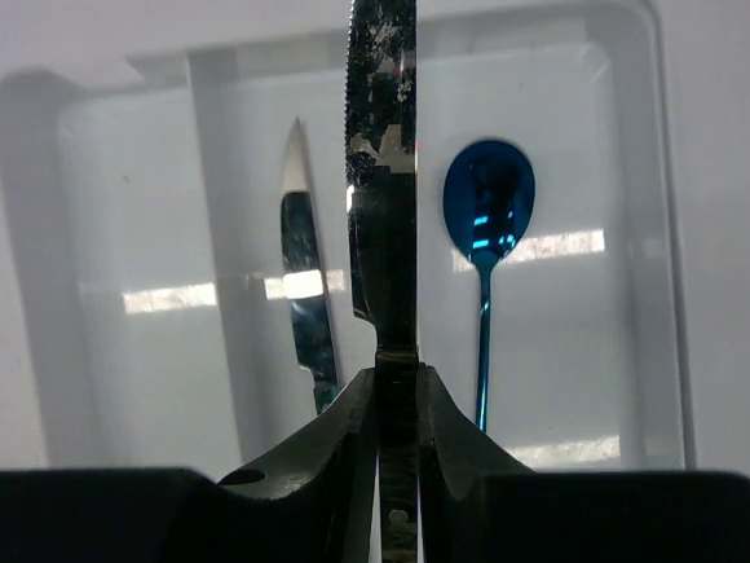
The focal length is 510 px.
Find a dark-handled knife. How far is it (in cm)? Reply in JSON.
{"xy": [305, 284], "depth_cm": 24.0}
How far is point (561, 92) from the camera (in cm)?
23.3
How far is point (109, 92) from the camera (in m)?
0.24
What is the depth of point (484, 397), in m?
0.24
